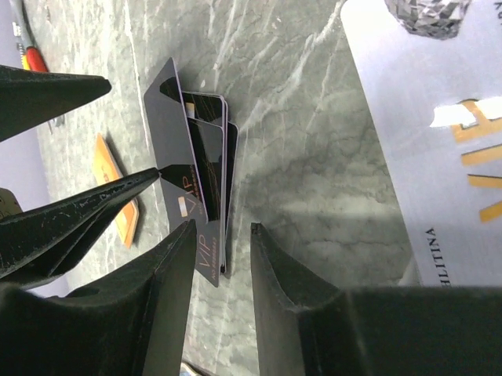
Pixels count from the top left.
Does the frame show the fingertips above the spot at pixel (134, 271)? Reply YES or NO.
YES.

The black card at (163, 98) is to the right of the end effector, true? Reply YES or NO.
NO.

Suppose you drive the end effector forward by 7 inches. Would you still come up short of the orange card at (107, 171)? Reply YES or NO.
NO.

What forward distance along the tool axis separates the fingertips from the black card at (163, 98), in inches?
Around 3.1 inches forward.

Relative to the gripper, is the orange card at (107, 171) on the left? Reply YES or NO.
YES.

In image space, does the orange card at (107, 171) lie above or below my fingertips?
The orange card at (107, 171) appears above the fingertips in the frame.

